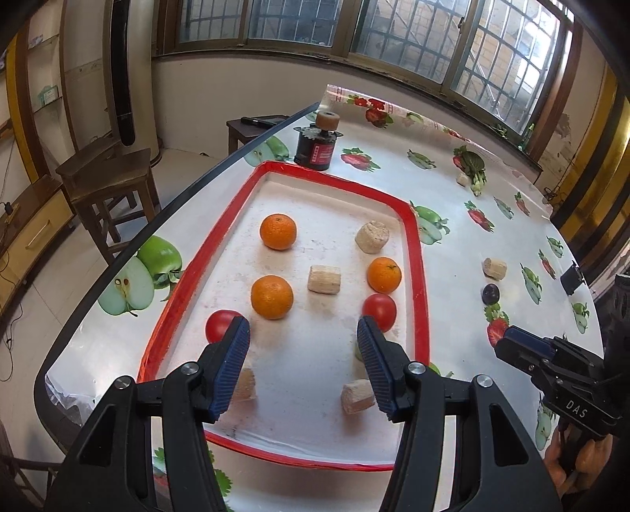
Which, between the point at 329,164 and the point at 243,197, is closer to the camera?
the point at 243,197

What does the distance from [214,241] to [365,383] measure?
0.174 meters

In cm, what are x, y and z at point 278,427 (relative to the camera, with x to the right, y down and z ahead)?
(-1.7, 12.2, 14.3)

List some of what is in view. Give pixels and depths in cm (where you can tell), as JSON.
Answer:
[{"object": "red-rimmed tray", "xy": [417, 275], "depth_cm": 23.2}, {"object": "tomato", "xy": [222, 324]}, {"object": "dark plum", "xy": [491, 293], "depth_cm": 23.9}, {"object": "wooden stool", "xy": [110, 177], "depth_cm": 70.9}, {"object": "black jar", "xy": [318, 148], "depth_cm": 33.1}]

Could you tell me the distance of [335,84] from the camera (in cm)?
108.3

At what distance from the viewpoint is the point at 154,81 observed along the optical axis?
4.077ft

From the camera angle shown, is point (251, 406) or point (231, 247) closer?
point (251, 406)

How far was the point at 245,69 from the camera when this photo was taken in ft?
3.694

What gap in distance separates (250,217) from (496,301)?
33.0 centimetres

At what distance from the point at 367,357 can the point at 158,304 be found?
175mm

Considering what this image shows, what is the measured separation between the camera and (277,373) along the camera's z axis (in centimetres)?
17.0

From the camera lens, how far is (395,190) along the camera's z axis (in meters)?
0.369

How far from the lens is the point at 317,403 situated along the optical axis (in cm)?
15.9

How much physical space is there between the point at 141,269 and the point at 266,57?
146.3cm

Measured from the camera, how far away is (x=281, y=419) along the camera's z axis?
148 mm

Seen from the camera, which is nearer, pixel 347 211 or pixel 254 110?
pixel 347 211

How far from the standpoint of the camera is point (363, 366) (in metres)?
0.184

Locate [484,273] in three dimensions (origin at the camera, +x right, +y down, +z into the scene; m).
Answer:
(0.268, 0.022, 0.286)
